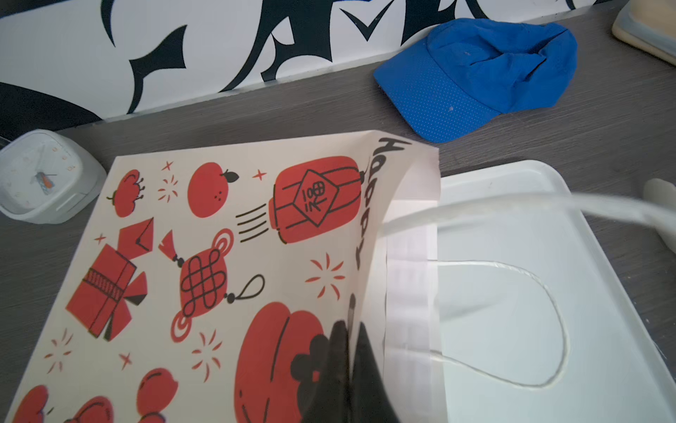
Input: Estimate, in the real 3D scene, the distance from pixel x=231, y=259 to pixel x=81, y=81. [millimeters] Tell me briefly.
Output: The vector from pixel x=231, y=259 to pixel x=81, y=81 has a length of 386 mm.
Input: Is pixel x=81, y=81 farther from the camera than pixel x=153, y=301, or is it the other way around? Tell me briefly.
Output: Given pixel x=81, y=81 and pixel x=153, y=301, the farther one from the lens is pixel x=81, y=81.
Input: Compute the depth of pixel x=609, y=192 in camera coordinates. [millimeters] Tell me briefly.
Output: Looking through the camera, pixel x=609, y=192 is about 299 mm away.
Input: For this image, is pixel x=513, y=197 less than 600 mm away from the camera? Write 1 for yes and 0 for no.
Output: 1
Input: Pixel x=153, y=301 is how far from pixel x=513, y=197 in millimeters? Tell me briefly.
Output: Between pixel x=513, y=197 and pixel x=153, y=301, the distance is 369 mm.
Input: When you look at this picture and think about how far things are from the camera, which would you say is nearer, pixel x=571, y=302 or pixel x=227, y=384? Tell me briefly.
Output: Of pixel x=571, y=302 and pixel x=227, y=384, nearest the camera position is pixel x=227, y=384.
Input: What's the camera depth reading for pixel x=231, y=259 in millimeters? Tell me briefly.
Output: From where the picture was taken, pixel x=231, y=259 is about 155 mm away.
Input: Measure how far pixel x=571, y=302 and pixel x=227, y=384 are from each other. [millimeters] Tell me briefly.
Output: Pixel x=571, y=302 and pixel x=227, y=384 are 333 mm apart.
